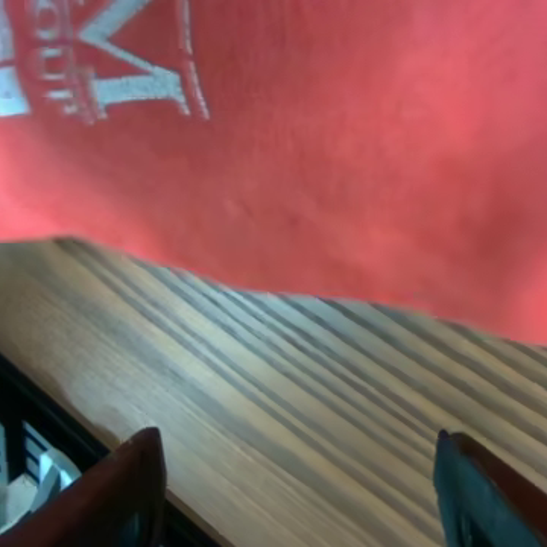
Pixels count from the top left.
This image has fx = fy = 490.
Question: For the fingers to point straight at the red fabric at (509, 164), how much horizontal and vertical travel is needed? In mm, please. Use a full sentence.
Answer: The lateral and vertical move bringing the gripper in line with the red fabric at (509, 164) is 44 mm right and 47 mm up.

Question: how much further does the gripper need to advance to be level with the red fabric at (509, 164)
In mm, please. Use a full sentence.
Answer: Only counting the approach direction, the red fabric at (509, 164) is forward of the fingertip plane by 38 mm.

